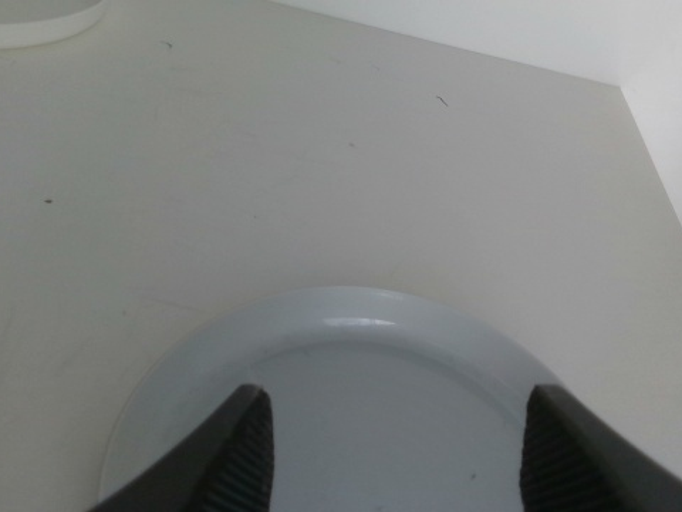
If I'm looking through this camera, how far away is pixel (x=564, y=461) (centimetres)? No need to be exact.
Somewhere near 10 cm.
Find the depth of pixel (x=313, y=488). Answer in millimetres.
234 mm, roughly.
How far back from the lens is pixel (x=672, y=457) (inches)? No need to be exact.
Estimated at 11 in.
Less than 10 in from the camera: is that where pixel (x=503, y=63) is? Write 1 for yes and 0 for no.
0
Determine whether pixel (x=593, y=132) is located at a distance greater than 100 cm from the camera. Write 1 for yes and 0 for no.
0
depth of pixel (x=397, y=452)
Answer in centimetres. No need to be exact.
The depth is 25 cm.
